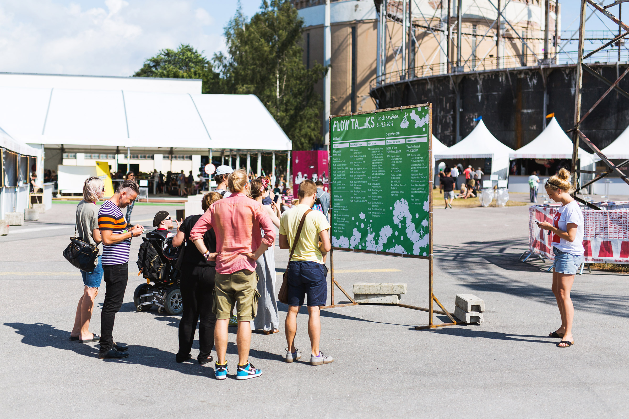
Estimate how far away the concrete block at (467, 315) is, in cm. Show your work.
Edge pixels: (454, 312), (483, 320)
Physical size ≈ 38.0 cm
Apparent size = √((483 - 454)² + (320 - 312)²) = 30 px
Focal length ≈ 560 px
Distance = focal length × physical size / apparent size = 560 × 38.0 / 30 = 709.3 cm
